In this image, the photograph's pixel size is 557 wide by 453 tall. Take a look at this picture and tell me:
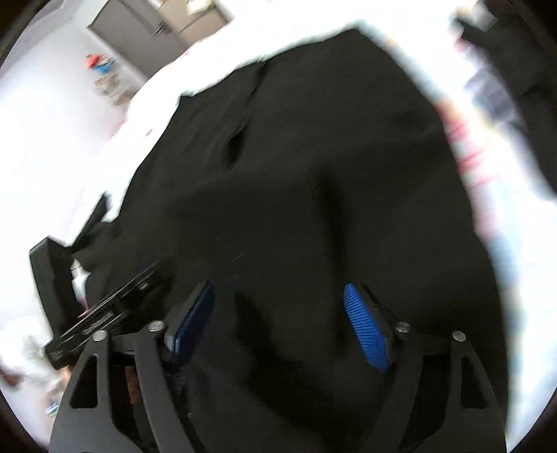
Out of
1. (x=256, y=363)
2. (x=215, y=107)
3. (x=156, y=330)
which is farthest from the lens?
(x=215, y=107)

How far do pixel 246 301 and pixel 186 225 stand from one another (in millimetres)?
96

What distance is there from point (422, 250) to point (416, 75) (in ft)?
0.785

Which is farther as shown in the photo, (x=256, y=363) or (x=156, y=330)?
(x=256, y=363)

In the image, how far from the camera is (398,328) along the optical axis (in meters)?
0.065

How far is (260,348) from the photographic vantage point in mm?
128

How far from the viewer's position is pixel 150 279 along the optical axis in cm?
17.6

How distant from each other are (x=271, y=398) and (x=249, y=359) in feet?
0.106

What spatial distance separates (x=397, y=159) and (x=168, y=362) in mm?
187

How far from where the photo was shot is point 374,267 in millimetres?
128

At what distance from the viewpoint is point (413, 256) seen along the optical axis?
0.118 m

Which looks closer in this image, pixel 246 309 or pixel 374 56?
pixel 246 309

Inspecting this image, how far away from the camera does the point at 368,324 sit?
0.075 metres

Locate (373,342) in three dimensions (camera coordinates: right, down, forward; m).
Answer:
(0.036, 0.044, 0.068)

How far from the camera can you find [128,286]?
0.522ft

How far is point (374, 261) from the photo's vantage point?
0.130m

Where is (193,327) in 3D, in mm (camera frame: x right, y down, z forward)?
(-36, 42, 78)

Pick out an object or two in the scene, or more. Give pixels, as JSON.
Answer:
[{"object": "grey door", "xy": [139, 39]}]
